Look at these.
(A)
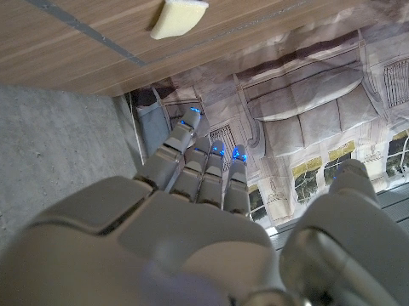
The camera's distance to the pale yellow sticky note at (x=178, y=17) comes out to 34.9 cm.
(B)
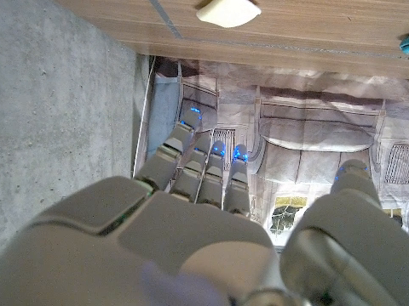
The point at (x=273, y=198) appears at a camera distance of 84.1 cm.
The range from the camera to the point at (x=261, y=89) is 79.1 cm.
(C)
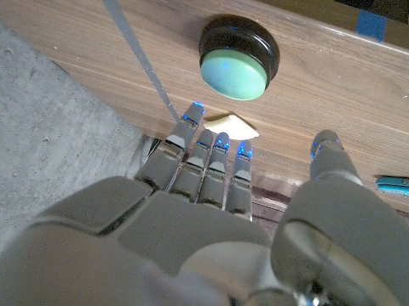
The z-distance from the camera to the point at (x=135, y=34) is 24.0 cm.
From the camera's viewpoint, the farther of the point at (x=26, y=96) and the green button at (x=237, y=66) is the point at (x=26, y=96).
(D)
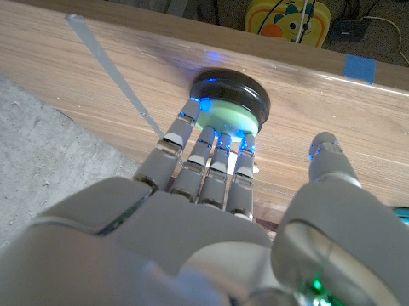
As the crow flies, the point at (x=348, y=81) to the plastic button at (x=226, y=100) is 9.9 cm.
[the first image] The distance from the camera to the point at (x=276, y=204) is 95.3 cm.
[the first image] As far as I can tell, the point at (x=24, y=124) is 45.4 cm from the camera.
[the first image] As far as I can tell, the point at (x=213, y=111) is 86.9 cm from the camera.
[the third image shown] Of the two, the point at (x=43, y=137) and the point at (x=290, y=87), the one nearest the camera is the point at (x=290, y=87).
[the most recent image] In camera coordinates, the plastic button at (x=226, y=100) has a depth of 16.7 cm.
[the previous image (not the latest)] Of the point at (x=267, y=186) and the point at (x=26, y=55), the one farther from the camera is the point at (x=267, y=186).
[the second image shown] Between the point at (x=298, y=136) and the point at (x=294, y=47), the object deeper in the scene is the point at (x=298, y=136).
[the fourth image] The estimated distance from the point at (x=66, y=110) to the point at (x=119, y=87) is 20.5 cm.
